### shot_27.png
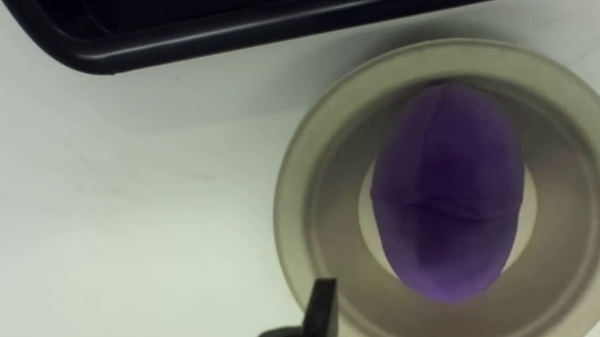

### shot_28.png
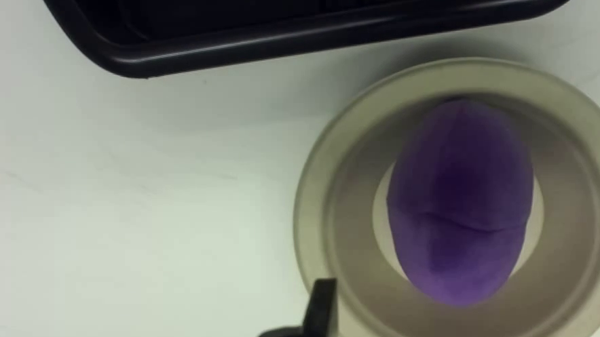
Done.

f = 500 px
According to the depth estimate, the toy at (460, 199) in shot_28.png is 18.9cm from the camera.
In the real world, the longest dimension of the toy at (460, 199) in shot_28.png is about 8.3cm.
